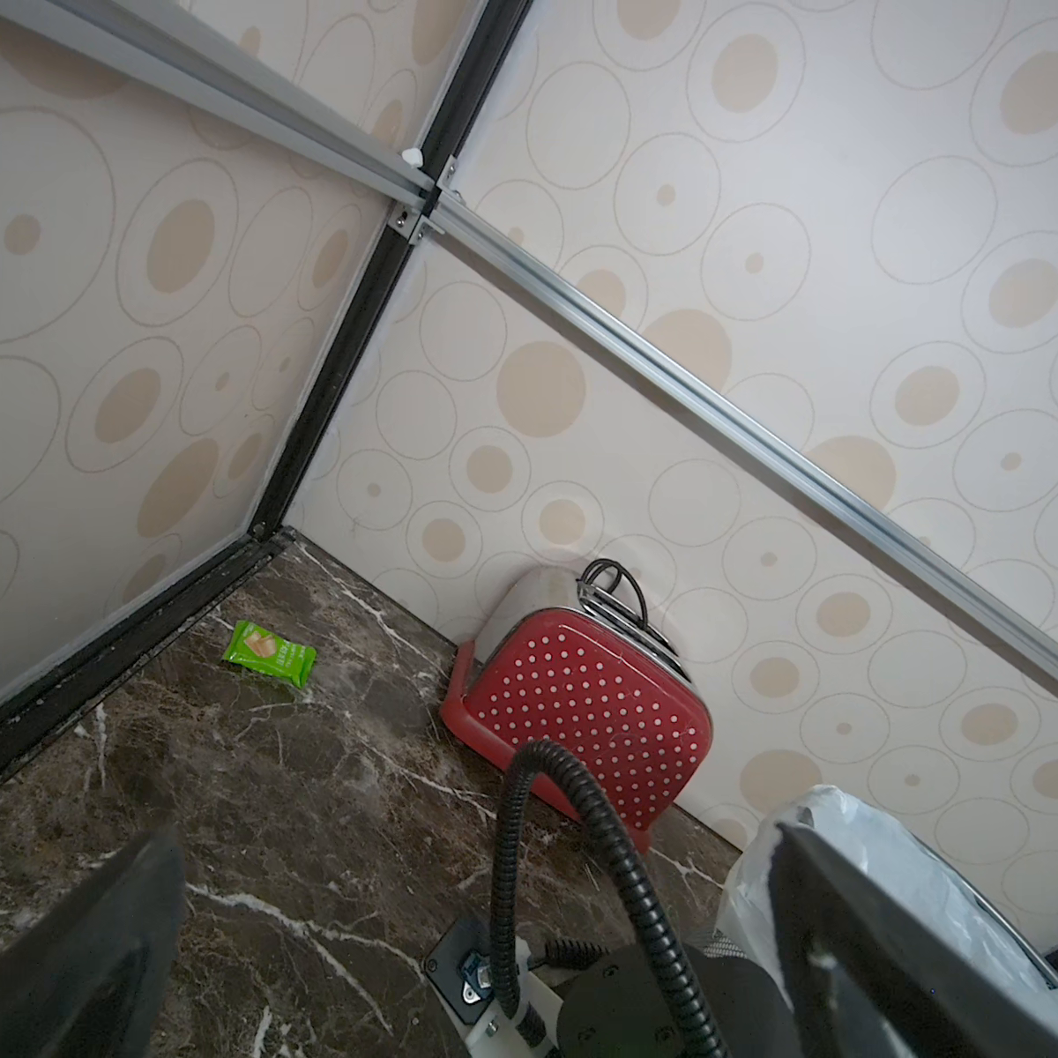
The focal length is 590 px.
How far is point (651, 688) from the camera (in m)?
0.610
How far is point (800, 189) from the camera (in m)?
0.581
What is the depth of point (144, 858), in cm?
8.1
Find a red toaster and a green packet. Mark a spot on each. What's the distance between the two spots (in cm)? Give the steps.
Red toaster: at (566, 670), depth ≈ 61.3 cm
Green packet: at (261, 648), depth ≈ 58.2 cm
Difference in the image plane ≈ 30.6 cm
Depth difference = 61.3 − 58.2 = 3.1 cm
Total distance = √(difference in the image plane² + depth difference²) = √(30.6² + 3.1²) = 30.8 cm
